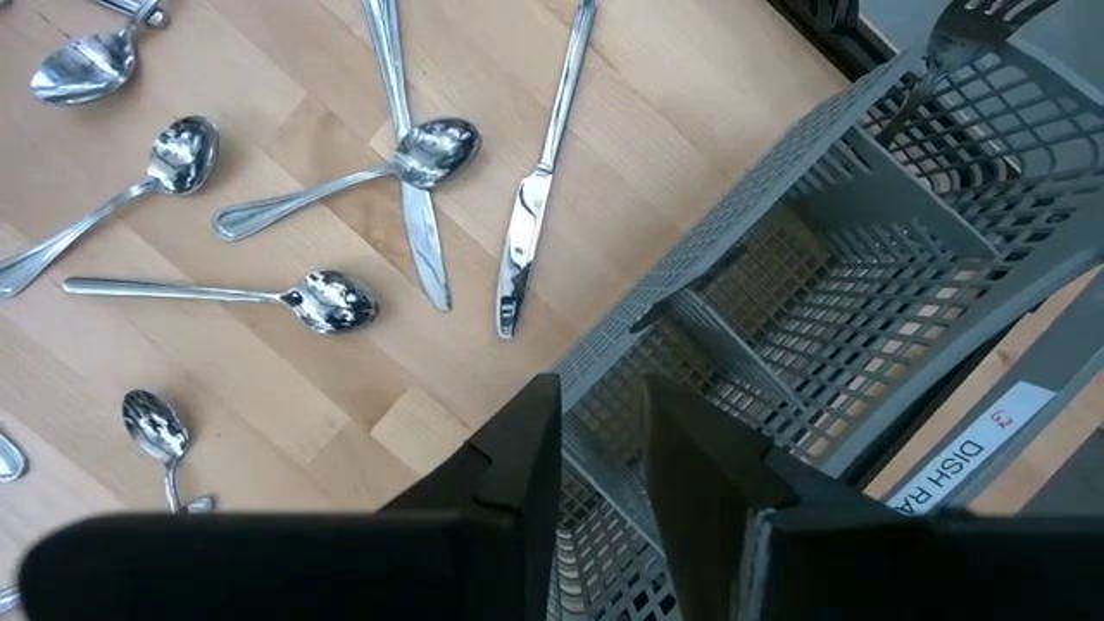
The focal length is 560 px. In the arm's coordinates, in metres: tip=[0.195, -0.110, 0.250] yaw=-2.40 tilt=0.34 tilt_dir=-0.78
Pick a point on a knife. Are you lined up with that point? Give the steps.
Knife: at (530, 200)
Where the gripper would land: (572, 328)
Gap right in the picture ≈ -0.028 m
Gap up in the picture ≈ 0.082 m
Picture right, in the arm's axes = (cos(yaw), sin(yaw)) = (cos(-2.40), sin(-2.40)) = (-0.737, -0.675)
Picture up, in the arm's axes = (-sin(yaw), cos(yaw)) = (0.675, -0.737)
Move = gap right · picture right + gap up · picture up = -0.028 · (-0.737, -0.675) + 0.082 · (0.675, -0.737) = (0.076, -0.042) m
Goal = tip + move = (0.195, -0.110) + (0.076, -0.042) = (0.271, -0.152) m
Distance to move = √(0.076² + (-0.042)²) = 0.087 m
Lined up (within 0.02 m)? 0.087 ≥ 0.02, so no
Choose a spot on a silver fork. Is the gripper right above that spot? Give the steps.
Silver fork: at (956, 43)
Where the gripper would land: (572, 328)
Gap right in the picture ≈ 0.160 m
Gap up in the picture ≈ 0.129 m
Picture right, in the arm's axes = (cos(yaw), sin(yaw)) = (cos(-2.40), sin(-2.40)) = (-0.737, -0.675)
Picture up, in the arm's axes = (-sin(yaw), cos(yaw)) = (0.675, -0.737)
Move = gap right · picture right + gap up · picture up = 0.160 · (-0.737, -0.675) + 0.129 · (0.675, -0.737) = (-0.031, -0.203) m
Goal = tip + move = (0.195, -0.110) + (-0.031, -0.203) = (0.164, -0.313) m
Distance to move = √((-0.031)² + (-0.203)²) = 0.205 m
Lined up (within 0.02 m)? 0.205 ≥ 0.02, so no
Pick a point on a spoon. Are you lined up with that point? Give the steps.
Spoon: at (439, 145)
Where the gripper would land: (572, 328)
Gap right in the picture ≈ -0.081 m
Gap up in the picture ≈ 0.109 m
Picture right, in the arm's axes = (cos(yaw), sin(yaw)) = (cos(-2.40), sin(-2.40)) = (-0.737, -0.675)
Picture up, in the arm's axes = (-sin(yaw), cos(yaw)) = (0.675, -0.737)
Move = gap right · picture right + gap up · picture up = -0.081 · (-0.737, -0.675) + 0.109 · (0.675, -0.737) = (0.133, -0.026) m
Goal = tip + move = (0.195, -0.110) + (0.133, -0.026) = (0.328, -0.136) m
Distance to move = √(0.133² + (-0.026)²) = 0.136 m
Lined up (within 0.02 m)? 0.136 ≥ 0.02, so no
